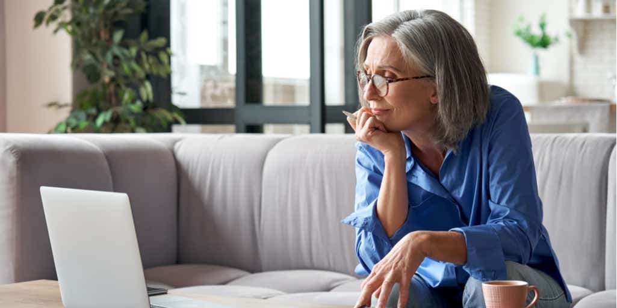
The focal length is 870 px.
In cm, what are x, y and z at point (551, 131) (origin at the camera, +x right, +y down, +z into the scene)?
(99, -9, 353)

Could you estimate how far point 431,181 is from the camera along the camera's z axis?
1.82 m

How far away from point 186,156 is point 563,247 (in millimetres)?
1412

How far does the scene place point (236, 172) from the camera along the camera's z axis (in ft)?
10.2

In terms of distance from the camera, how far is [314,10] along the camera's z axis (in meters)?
3.94

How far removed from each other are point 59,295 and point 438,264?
0.77m

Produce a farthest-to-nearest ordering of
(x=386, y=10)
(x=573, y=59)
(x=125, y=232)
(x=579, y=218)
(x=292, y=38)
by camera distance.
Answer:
(x=573, y=59)
(x=386, y=10)
(x=292, y=38)
(x=579, y=218)
(x=125, y=232)

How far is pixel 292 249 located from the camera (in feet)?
9.77

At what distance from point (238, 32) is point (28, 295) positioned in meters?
2.57

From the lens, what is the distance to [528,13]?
9.14 metres

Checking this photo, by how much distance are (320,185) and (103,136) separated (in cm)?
80

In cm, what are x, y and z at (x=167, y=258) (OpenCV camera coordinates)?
(-51, 38, 313)

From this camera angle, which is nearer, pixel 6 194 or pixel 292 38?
pixel 6 194

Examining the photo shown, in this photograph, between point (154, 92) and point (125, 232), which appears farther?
point (154, 92)

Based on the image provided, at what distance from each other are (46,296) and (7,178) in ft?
3.02

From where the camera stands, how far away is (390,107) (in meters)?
1.78

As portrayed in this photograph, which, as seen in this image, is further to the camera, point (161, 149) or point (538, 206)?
point (161, 149)

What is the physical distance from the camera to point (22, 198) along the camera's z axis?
8.32 feet

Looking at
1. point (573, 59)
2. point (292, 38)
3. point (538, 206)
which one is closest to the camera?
point (538, 206)

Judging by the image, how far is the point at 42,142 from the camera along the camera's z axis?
8.71 ft

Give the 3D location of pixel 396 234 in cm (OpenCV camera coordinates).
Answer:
(18, 17, 181)

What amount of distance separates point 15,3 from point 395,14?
3.22 metres

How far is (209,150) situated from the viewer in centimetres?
320
